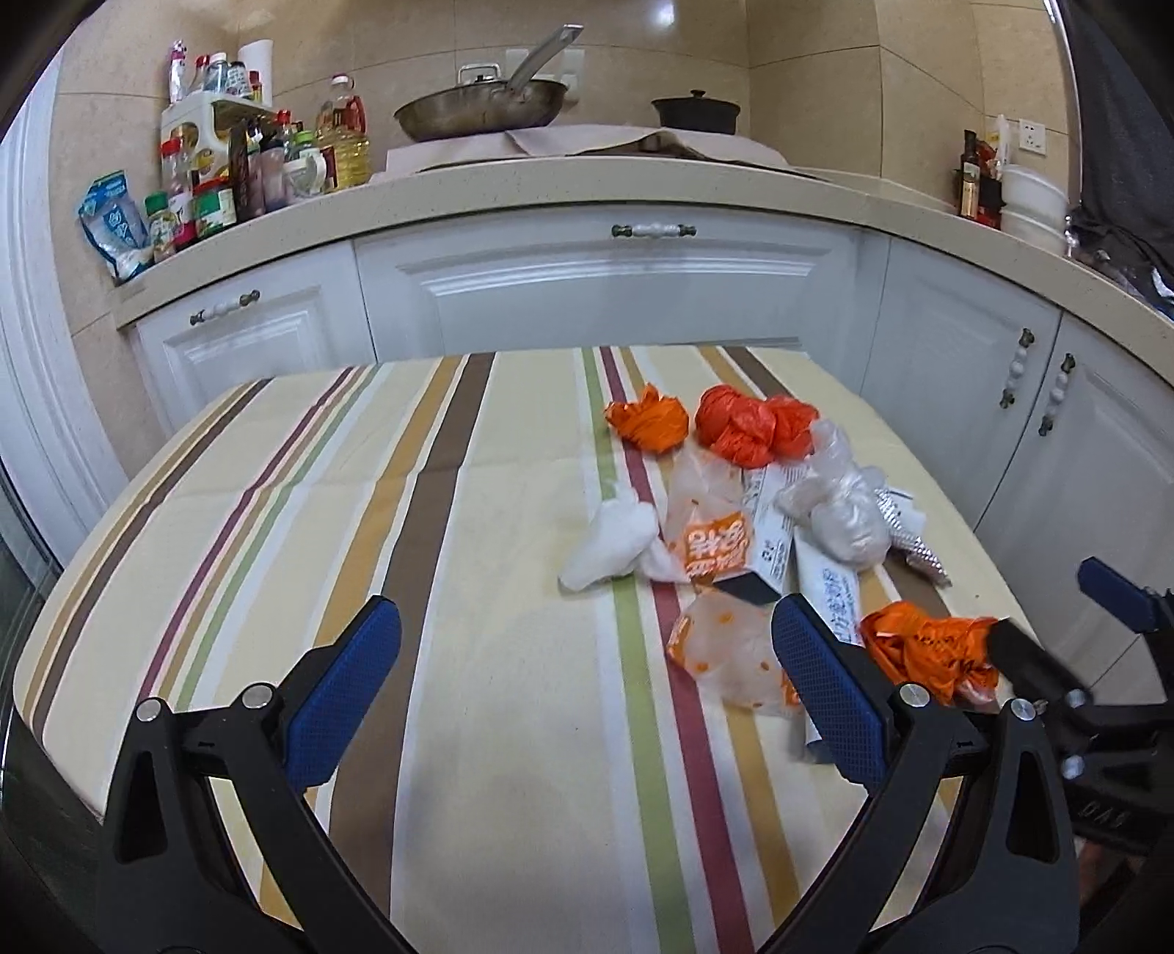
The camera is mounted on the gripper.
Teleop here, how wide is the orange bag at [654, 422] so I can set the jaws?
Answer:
about 0.049 m
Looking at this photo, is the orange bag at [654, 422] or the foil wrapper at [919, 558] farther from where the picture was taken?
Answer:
the orange bag
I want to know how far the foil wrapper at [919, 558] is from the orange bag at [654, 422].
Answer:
about 0.193 m
